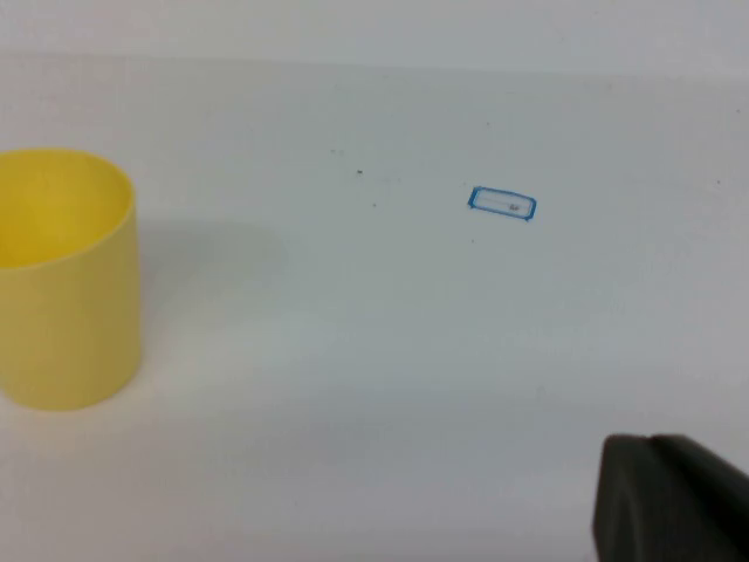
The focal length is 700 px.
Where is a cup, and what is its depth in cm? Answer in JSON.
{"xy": [68, 234], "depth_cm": 29.8}
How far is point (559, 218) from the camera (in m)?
0.383
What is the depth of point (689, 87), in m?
0.501
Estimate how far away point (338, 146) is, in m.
0.417
